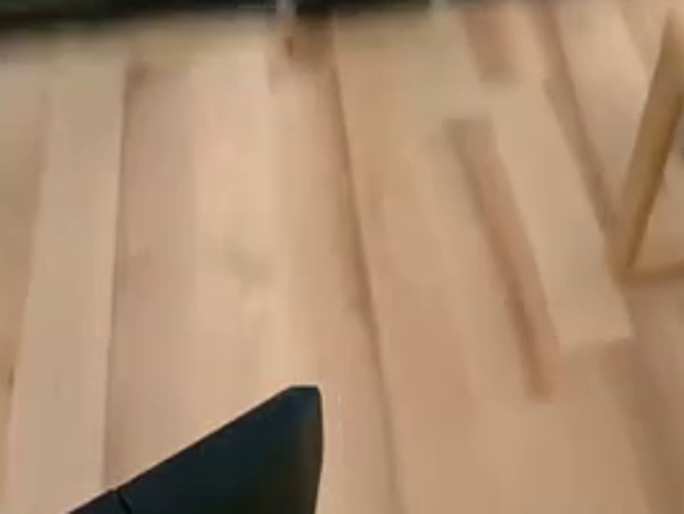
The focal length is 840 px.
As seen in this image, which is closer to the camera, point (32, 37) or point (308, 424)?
point (308, 424)

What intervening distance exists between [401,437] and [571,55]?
0.990 feet

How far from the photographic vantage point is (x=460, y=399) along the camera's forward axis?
1.369 ft

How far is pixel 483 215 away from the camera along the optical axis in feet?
1.591

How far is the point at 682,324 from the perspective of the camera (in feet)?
1.406

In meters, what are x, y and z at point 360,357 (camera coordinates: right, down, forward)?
(0.011, 0.052, 0.438)

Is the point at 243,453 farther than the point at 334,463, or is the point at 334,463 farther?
the point at 334,463

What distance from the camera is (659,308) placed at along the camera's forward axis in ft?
1.429

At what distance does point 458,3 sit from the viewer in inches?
23.69

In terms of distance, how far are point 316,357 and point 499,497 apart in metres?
0.119

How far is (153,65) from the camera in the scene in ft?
1.930

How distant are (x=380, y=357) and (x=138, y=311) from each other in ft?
0.438

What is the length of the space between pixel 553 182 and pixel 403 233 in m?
0.098

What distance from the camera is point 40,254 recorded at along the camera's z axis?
0.499 meters

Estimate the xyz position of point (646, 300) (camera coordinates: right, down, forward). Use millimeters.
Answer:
(168, 24, 440)

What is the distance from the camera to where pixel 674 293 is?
440 millimetres

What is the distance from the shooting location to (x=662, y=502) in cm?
37.3

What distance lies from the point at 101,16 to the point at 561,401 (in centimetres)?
41.6

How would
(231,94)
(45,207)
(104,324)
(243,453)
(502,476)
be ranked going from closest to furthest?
(243,453) < (502,476) < (104,324) < (45,207) < (231,94)

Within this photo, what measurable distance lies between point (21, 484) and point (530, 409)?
243 millimetres

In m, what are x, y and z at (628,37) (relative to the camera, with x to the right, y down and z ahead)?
(0.202, -0.155, 0.567)

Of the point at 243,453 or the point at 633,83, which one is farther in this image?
the point at 633,83

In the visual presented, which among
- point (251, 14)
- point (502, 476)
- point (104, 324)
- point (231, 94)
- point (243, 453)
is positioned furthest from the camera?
point (251, 14)
